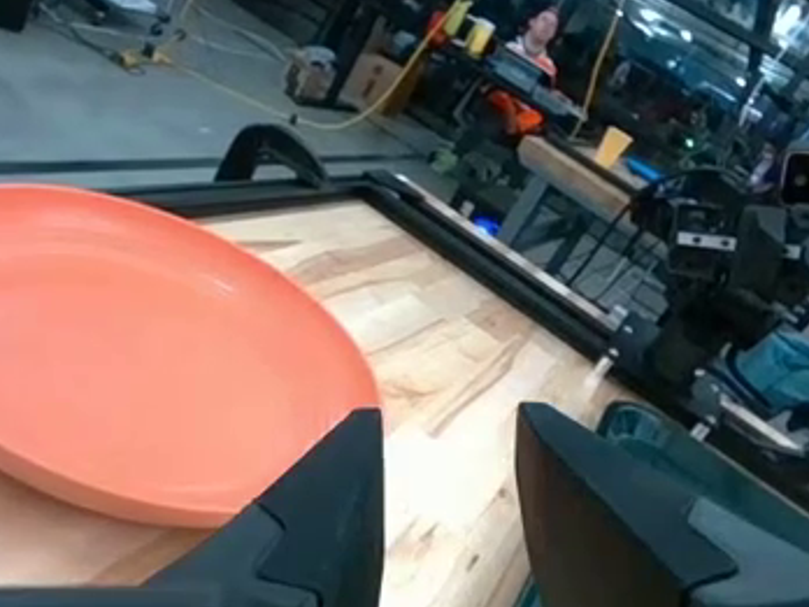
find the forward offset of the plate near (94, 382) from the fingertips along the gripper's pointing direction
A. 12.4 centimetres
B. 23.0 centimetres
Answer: B.
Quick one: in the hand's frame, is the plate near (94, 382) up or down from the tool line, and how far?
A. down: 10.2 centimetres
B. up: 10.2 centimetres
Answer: A.
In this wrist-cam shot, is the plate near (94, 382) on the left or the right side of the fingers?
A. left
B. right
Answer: A.
